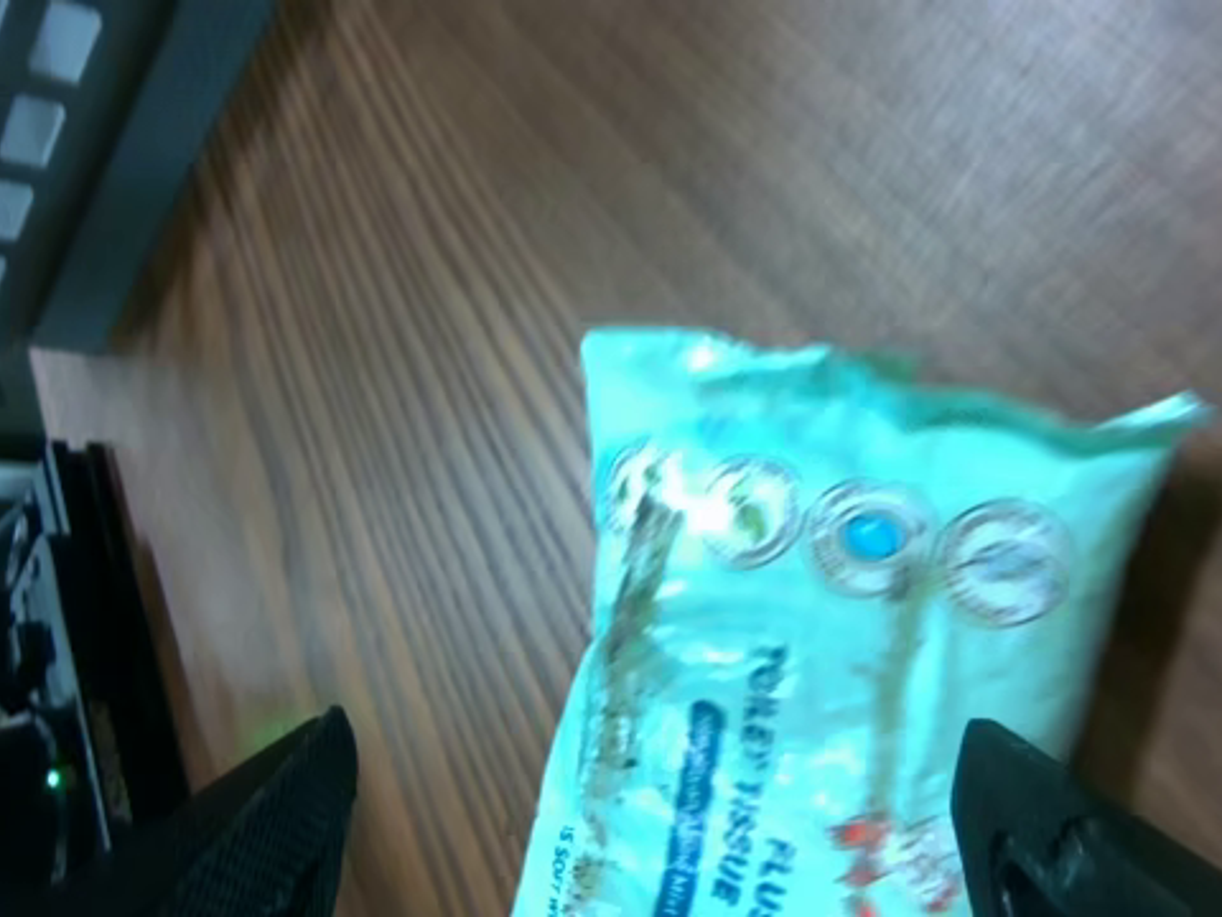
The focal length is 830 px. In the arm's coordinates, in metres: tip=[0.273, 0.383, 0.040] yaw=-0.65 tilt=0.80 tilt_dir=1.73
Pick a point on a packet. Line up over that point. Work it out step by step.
Packet: pixel (866, 638)
Going straight down, the gripper lands at: (737, 728)
Offset right in the picture ≈ 0.018 m
Offset up in the picture ≈ 0.013 m
Picture right, in the arm's axes = (cos(yaw), sin(yaw)) = (cos(-0.65), sin(-0.65)) = (0.796, -0.605)
Picture up, in the arm's axes = (-sin(yaw), cos(yaw)) = (0.605, 0.796)
Move = offset right × picture right + offset up × picture up = 0.018 × (0.796, -0.605) + 0.013 × (0.605, 0.796) = (0.022, -0.001) m
Goal = tip + move = (0.273, 0.383) + (0.022, -0.001) = (0.295, 0.382) m
Distance to move = √(0.022² + (-0.001)²) = 0.022 m
Lined up already (within 0.02 m)? 0.022 ≥ 0.02, so no
